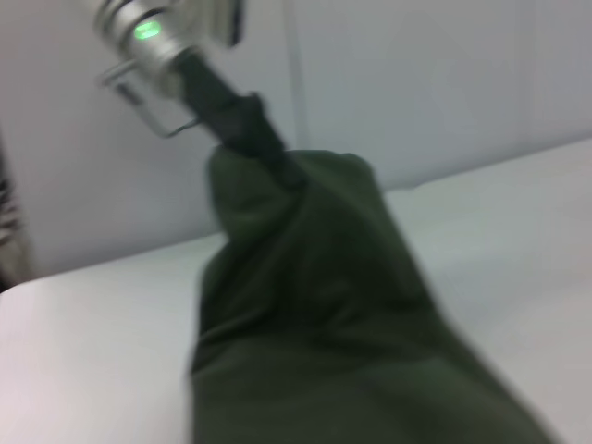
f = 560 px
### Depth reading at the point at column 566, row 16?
910 mm.

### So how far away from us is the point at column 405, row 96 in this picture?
875 mm.

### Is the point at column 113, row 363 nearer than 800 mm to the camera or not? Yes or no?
Yes.

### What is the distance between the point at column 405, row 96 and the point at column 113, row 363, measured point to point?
585 mm.

